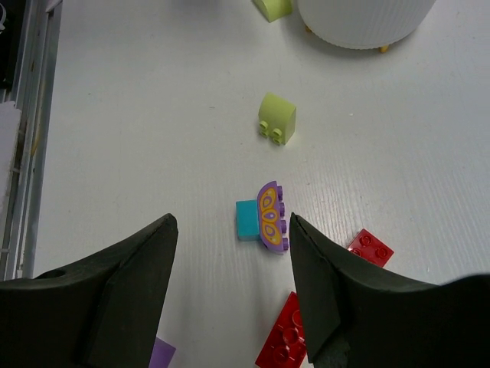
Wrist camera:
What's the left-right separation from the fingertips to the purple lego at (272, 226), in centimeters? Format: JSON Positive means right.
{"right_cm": 3}
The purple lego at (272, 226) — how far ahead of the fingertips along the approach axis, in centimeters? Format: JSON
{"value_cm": 6}
